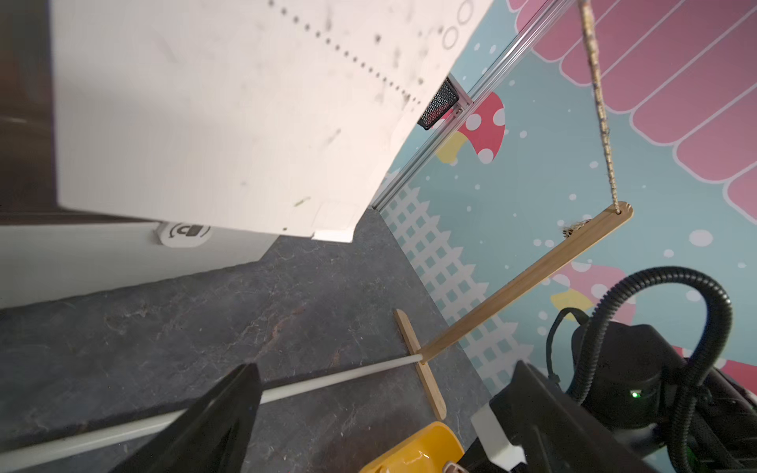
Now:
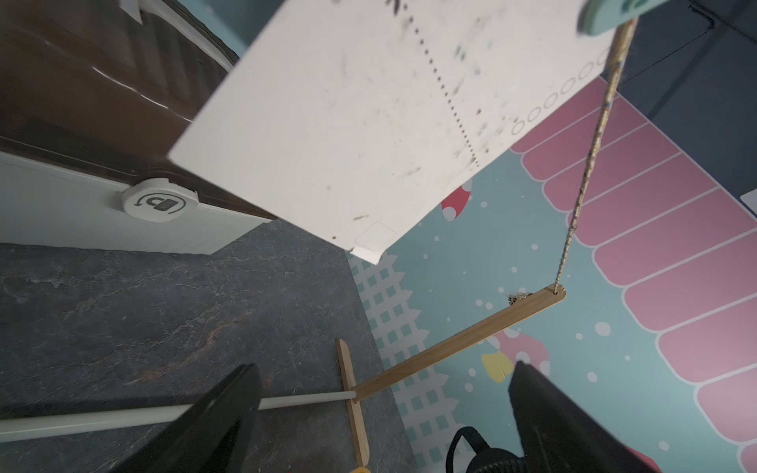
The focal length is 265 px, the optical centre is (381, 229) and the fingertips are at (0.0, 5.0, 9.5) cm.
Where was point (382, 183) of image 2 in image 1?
[300, 163]
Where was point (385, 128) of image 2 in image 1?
[265, 102]
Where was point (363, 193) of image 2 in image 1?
[285, 180]
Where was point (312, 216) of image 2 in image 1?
[244, 216]
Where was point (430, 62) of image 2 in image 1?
[270, 5]
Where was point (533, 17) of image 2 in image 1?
out of view
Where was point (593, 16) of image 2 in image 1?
out of view
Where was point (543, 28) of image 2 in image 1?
out of view
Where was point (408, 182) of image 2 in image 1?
[335, 149]
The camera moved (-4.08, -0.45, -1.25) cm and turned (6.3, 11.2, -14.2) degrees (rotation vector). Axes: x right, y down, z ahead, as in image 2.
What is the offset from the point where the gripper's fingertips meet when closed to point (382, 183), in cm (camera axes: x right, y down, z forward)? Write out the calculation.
Match in image 1: (300, 163)
Lens distortion: small
Without the rotation = (300, 163) rotated by (-6.3, -11.2, 14.2) degrees = (259, 164)
Parallax in x = 259 - 382 = -123 px
Pixels from centre = 259 - 381 = -122 px
Depth = (focal length × move right - pixels from centre × move ahead) / parallax = (265 × (-4.08) - (-122) × (-1.25)) / (-123) = (-1081.2 - 152.5) / (-123) = -1233.7 / (-123) = 10.0 cm
Right of the camera = (x - centre x) × depth / focal length = (382 - 381) × 10.0 / 265 = 0.0 cm
Down from the camera = (y - centre y) × depth / focal length = (183 - 229) × 10.0 / 265 = -1.7 cm
From the fingertips = (right, down, depth) - fingertips = (0.0, -1.7, 10.0) - (0.0, 5.0, 9.5) = (0.0, -6.7, 0.5) cm
Between the fingers? no
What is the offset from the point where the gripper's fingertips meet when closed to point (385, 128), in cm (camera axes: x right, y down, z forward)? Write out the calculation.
Match in image 1: (265, 102)
Lens distortion: small
Without the rotation = (265, 102) rotated by (-6.3, -11.2, 14.2) degrees = (240, 94)
Parallax in x = 240 - 385 = -145 px
Pixels from centre = 240 - 381 = -141 px
Depth = (focal length × move right - pixels from centre × move ahead) / parallax = (265 × (-4.08) - (-141) × (-1.25)) / (-145) = (-1081.2 - 176.25) / (-145) = -1257.45 / (-145) = 8.7 cm
Right of the camera ≈ 0.1 cm
Down from the camera ≈ -3.1 cm
From the fingertips = (right, down, depth) - fingertips = (0.1, -3.1, 8.7) - (0.0, 5.0, 9.5) = (0.1, -8.1, -0.8) cm
Between the fingers? no
